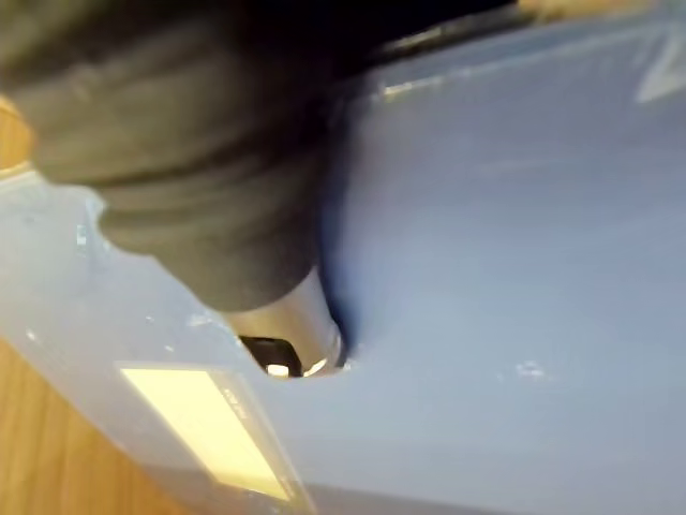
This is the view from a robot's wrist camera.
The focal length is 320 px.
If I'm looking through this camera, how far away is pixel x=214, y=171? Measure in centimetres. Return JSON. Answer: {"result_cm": 5.9}
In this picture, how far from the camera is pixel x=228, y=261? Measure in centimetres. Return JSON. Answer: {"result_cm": 7.3}
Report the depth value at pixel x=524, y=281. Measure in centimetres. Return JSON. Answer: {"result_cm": 7.6}
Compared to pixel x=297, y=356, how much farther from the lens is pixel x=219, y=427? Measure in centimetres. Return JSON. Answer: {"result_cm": 7.9}
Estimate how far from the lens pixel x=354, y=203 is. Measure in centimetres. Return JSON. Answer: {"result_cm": 8.1}
